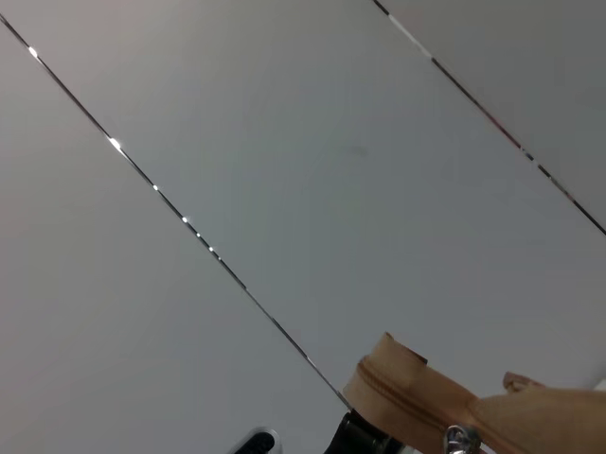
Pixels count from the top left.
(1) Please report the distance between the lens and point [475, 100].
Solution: around 76.8cm
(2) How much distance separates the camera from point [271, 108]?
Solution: around 76.2cm
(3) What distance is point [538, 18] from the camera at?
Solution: around 71.7cm
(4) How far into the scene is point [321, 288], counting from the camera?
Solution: around 72.6cm
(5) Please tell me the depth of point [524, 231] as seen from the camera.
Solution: around 74.1cm
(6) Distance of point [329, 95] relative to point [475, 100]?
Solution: around 19.6cm
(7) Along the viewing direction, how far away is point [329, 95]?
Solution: around 76.6cm
